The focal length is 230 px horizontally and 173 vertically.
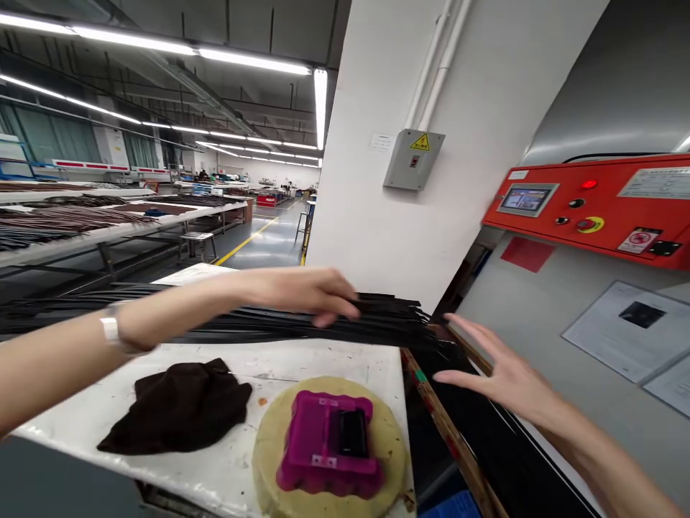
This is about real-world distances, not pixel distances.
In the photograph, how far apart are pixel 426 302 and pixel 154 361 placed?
1245 mm

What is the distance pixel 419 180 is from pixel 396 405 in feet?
3.089

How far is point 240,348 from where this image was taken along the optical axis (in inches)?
18.60

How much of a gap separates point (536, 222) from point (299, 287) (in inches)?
39.95

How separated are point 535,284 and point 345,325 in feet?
3.235

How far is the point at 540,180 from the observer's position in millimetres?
881

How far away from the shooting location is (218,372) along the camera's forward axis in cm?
38.5

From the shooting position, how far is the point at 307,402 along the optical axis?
31.0 cm

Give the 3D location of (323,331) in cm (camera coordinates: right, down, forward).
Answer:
(-5.5, 22.9, 54.8)

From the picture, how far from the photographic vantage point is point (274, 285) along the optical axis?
17.9 centimetres

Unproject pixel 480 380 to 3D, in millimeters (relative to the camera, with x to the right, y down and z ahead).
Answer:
(146, 176, 265)

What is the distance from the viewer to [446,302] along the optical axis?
6.786 feet

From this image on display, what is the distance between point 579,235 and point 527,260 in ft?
2.035

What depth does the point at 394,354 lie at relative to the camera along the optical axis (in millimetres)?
544

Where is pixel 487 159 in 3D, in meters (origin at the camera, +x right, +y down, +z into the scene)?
(0.546, -0.510, 0.934)

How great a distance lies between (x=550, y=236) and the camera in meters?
0.847

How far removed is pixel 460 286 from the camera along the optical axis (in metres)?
2.337
